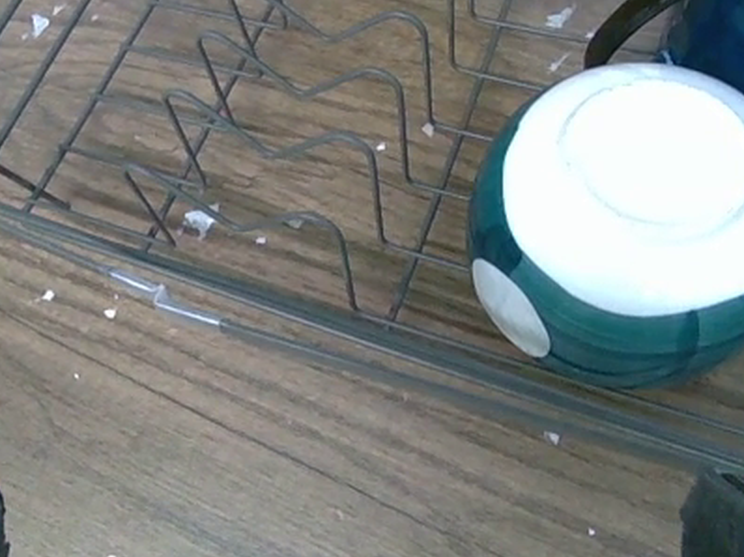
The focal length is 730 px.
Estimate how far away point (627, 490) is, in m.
0.263
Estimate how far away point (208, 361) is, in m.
0.308
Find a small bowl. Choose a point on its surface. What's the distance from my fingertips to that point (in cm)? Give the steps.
Where the fingertips would meet: pixel (343, 513), depth ~ 9.5 cm
Small bowl: pixel (643, 214), depth ~ 21.4 cm
Ahead = object depth - fingertip depth = 21.4 - 9.5 = 11.9 cm
Right of the fingertips ~ 9.1 cm
Down from the fingertips ~ -4.5 cm
Straight-line distance = sqrt(ahead**2 + right**2 + down**2) = sqrt(11.9**2 + 9.1**2 + (-4.5)**2) = 15.6 cm
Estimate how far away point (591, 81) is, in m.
0.246
